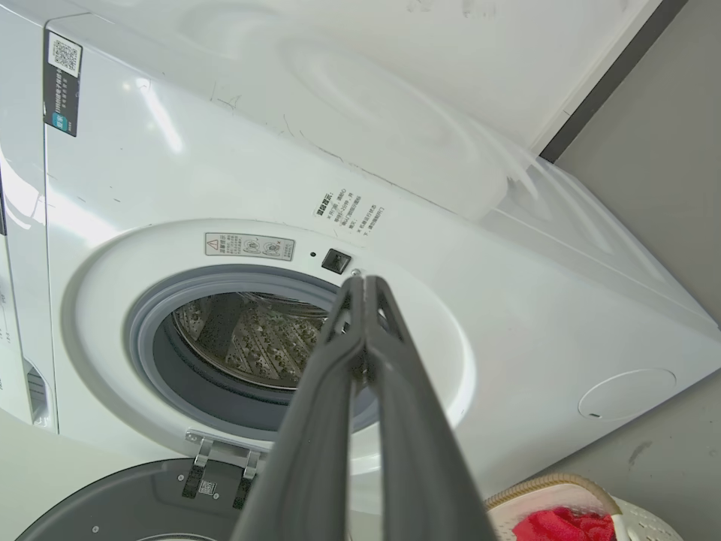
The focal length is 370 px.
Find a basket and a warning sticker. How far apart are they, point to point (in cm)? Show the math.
Basket: at (553, 491), depth ≈ 43.3 cm
Warning sticker: at (223, 243), depth ≈ 33.9 cm
Offset across the image ≈ 46.1 cm
Depth offset = 43.3 - 33.9 = 9.4 cm
Distance = √(offset across the image² + depth offset²) = √(46.1² + 9.4²) = 47.0 cm
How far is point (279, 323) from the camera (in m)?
0.837
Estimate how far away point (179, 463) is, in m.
0.541
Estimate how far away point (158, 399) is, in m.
0.513
